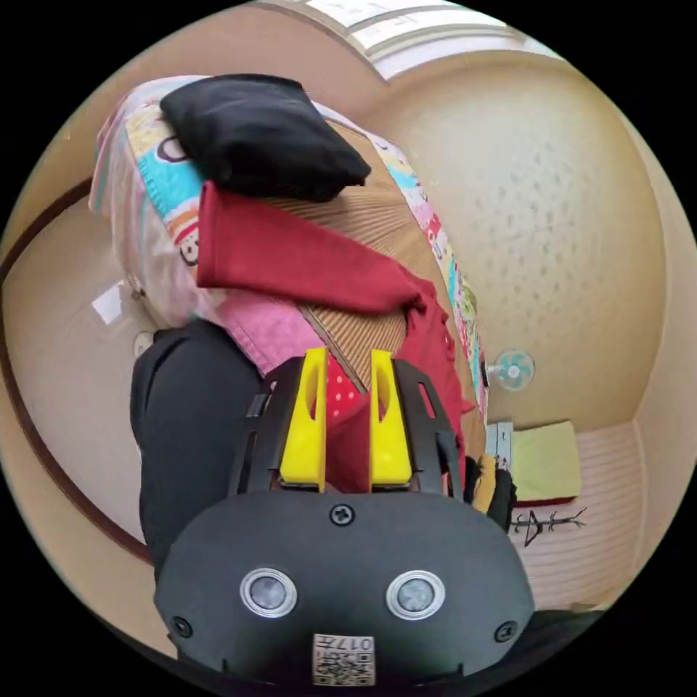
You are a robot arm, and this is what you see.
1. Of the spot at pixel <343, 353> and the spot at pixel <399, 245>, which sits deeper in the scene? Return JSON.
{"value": "spot at pixel <399, 245>"}
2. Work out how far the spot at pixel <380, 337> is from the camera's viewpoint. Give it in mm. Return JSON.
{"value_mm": 396}
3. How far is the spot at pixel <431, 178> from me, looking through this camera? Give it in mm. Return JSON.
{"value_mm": 1251}
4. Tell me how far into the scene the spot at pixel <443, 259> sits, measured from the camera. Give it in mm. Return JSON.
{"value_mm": 1222}
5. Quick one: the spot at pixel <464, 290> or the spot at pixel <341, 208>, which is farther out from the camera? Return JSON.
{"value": "spot at pixel <464, 290>"}
